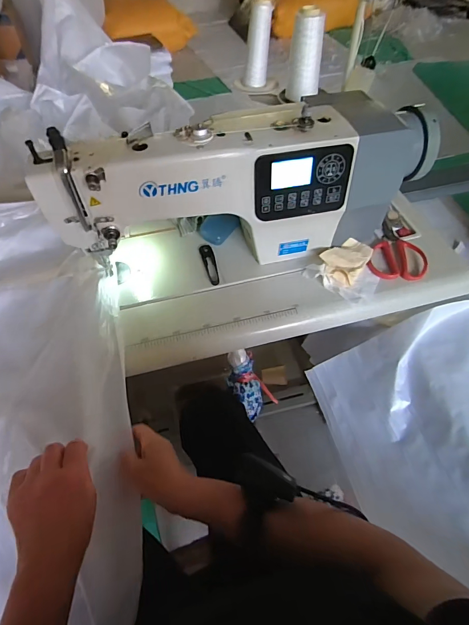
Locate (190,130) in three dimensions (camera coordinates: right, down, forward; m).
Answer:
(-0.061, -0.254, 0.491)

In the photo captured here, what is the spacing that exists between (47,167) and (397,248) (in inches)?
23.56

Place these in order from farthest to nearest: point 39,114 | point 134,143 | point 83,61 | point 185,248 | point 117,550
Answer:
point 83,61, point 39,114, point 185,248, point 134,143, point 117,550

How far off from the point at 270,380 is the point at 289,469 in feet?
1.041

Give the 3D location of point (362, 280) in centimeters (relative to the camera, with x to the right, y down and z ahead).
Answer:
(23.1, -5.8, 63.4)

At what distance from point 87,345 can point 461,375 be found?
0.741 metres

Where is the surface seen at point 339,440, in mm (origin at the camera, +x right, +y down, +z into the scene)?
(244, 297, 813)

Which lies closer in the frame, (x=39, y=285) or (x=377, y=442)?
(x=39, y=285)

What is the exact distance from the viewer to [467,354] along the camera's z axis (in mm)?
767

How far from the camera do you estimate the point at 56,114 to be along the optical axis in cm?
144.4

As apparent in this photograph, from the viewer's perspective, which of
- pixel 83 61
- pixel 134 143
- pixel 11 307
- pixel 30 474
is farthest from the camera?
pixel 83 61

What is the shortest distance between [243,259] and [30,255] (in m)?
0.404

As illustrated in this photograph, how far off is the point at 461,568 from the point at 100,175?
838mm

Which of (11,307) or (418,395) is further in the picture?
(418,395)

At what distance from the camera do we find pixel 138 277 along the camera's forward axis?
65.1cm

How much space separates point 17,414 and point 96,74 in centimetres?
208.8

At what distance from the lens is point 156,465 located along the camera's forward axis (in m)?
0.442

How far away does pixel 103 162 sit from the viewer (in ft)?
1.517

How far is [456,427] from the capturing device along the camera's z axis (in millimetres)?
698

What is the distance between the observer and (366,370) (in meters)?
0.841

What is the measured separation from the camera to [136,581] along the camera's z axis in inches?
16.77

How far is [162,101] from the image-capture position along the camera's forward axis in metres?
1.525

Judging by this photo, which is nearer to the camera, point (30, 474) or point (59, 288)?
point (30, 474)
